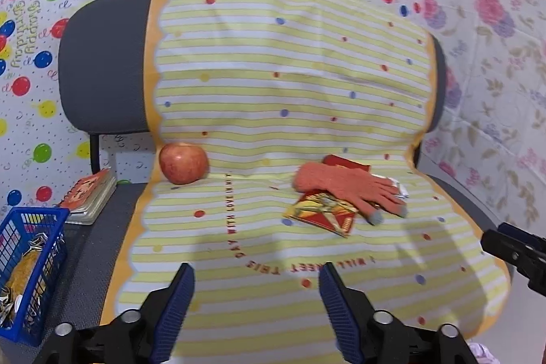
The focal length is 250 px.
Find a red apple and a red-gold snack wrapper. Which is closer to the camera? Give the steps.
Red apple: at (184, 163), depth ≈ 36.7 cm
Red-gold snack wrapper: at (319, 211), depth ≈ 31.9 cm
Comparison: 31.9 < 36.7
Answer: red-gold snack wrapper
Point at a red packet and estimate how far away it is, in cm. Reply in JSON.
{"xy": [347, 164], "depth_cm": 41.8}
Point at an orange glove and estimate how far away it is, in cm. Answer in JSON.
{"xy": [345, 184], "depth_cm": 36.4}
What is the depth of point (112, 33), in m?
0.281
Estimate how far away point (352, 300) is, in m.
0.084
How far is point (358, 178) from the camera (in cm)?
37.4
